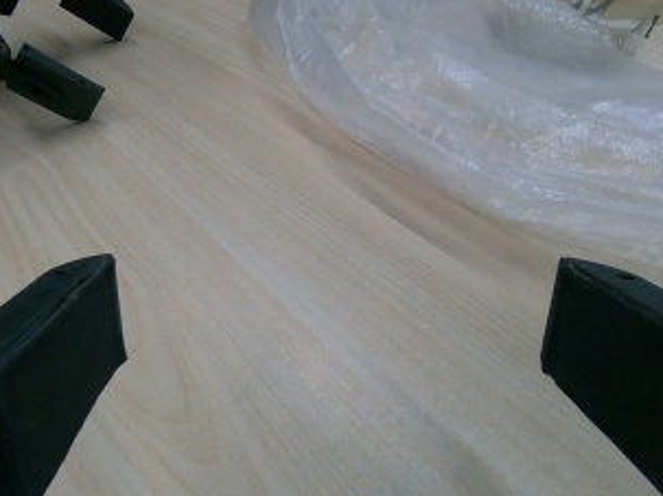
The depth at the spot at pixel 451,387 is 14.7 centimeters.
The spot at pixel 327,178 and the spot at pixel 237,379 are 9.7 centimeters apart.
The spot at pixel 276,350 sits 15.4 centimeters from the camera.
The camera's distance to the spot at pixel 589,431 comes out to 13.8 centimeters.
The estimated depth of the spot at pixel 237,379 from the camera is 14.8 centimeters.
